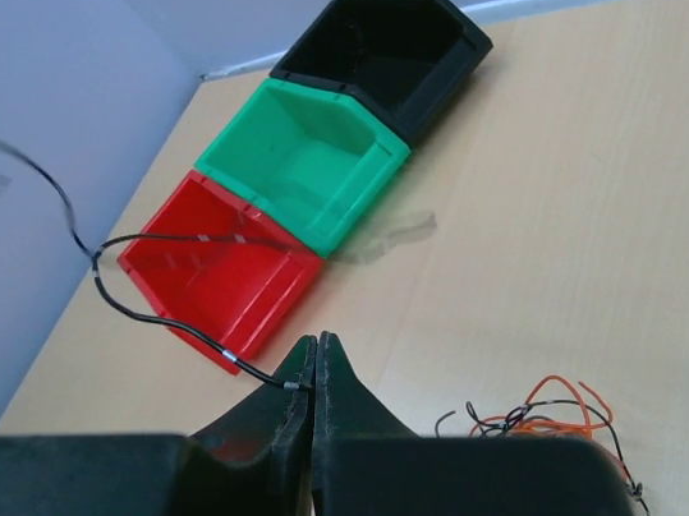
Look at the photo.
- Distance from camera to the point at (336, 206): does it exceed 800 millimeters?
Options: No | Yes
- No
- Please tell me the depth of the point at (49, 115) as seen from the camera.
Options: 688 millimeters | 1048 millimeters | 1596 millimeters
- 688 millimeters
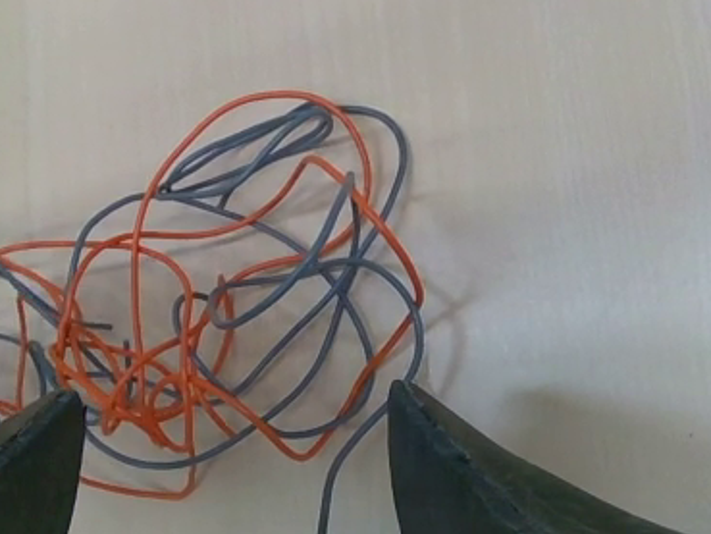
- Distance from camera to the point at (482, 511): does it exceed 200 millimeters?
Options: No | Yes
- No
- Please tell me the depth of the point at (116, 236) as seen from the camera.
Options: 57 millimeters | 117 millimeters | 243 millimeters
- 243 millimeters
